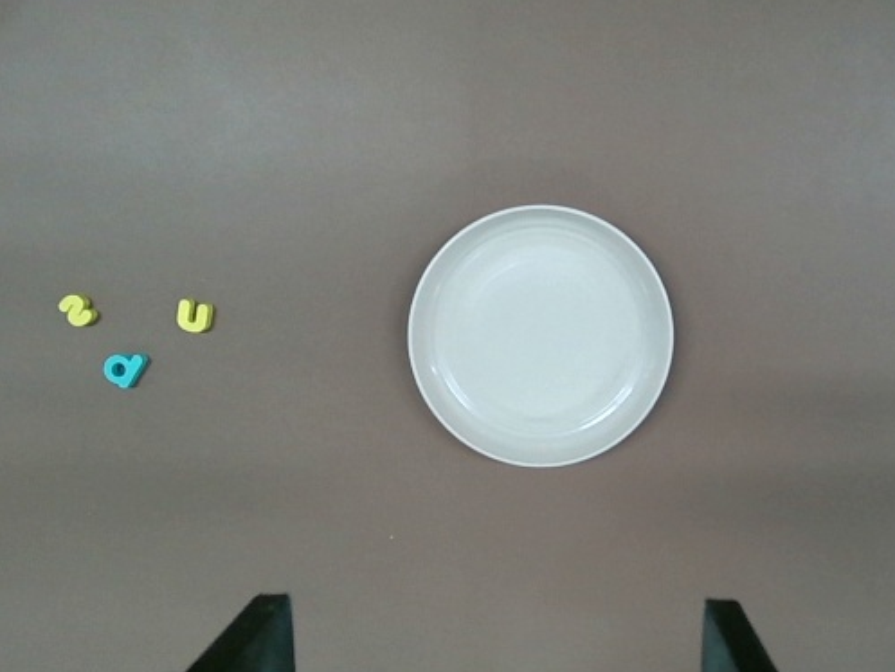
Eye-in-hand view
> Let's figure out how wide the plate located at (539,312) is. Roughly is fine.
About 20 centimetres.
